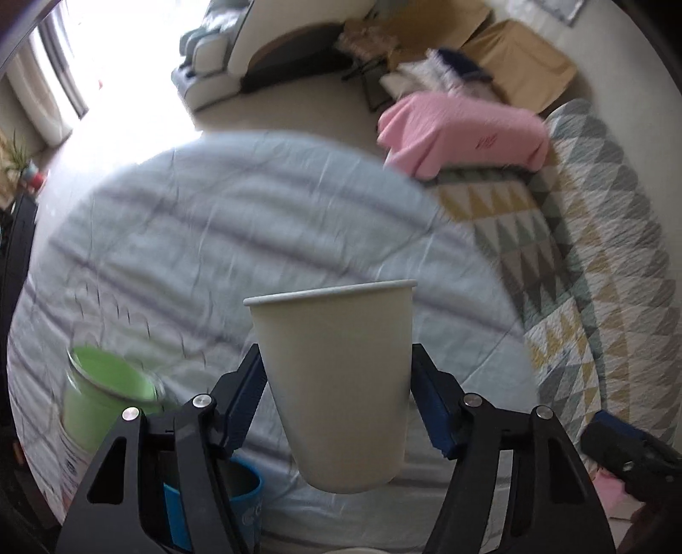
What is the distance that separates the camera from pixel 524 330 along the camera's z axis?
577 millimetres

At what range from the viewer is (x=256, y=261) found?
0.549 feet

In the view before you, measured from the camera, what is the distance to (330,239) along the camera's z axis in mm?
179

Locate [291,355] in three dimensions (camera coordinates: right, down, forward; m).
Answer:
(-0.014, 0.024, 0.080)

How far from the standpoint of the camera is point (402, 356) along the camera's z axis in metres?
0.087

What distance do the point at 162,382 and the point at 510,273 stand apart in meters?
0.773

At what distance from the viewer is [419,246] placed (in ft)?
0.616

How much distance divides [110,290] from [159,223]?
6.6cm

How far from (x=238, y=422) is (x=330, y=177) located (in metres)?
0.178

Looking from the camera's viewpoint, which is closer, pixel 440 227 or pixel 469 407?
pixel 469 407

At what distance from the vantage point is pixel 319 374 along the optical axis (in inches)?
3.08

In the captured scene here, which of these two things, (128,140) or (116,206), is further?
(128,140)

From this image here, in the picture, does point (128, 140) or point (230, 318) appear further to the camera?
point (128, 140)

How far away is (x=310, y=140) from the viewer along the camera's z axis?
0.685 feet

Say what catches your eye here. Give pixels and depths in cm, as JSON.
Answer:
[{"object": "striped quilt", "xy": [256, 239], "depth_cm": 17.2}]

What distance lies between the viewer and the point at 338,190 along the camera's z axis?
0.629 feet

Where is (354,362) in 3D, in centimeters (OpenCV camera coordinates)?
(0.6, 2.5, 7.8)

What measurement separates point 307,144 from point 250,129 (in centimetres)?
121.1
